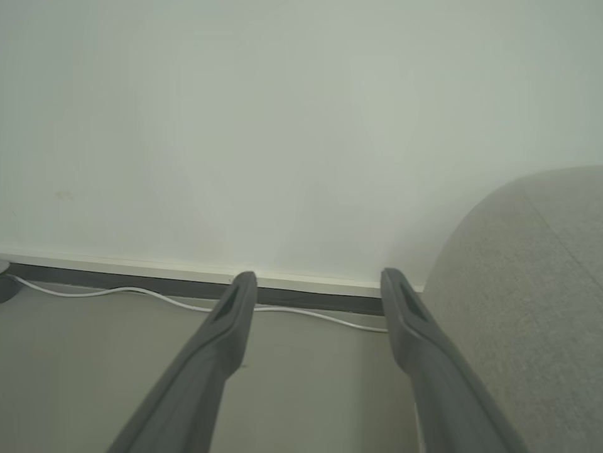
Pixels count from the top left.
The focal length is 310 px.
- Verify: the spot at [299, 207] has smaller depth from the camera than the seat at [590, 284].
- no
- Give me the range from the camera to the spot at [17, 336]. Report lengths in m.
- about 0.523 metres
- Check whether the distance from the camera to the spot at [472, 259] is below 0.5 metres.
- yes
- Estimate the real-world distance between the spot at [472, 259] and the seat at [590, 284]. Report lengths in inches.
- about 3.7 inches
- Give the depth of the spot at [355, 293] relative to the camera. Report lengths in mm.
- about 522 millimetres
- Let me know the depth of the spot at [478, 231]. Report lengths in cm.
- about 24.5 centimetres
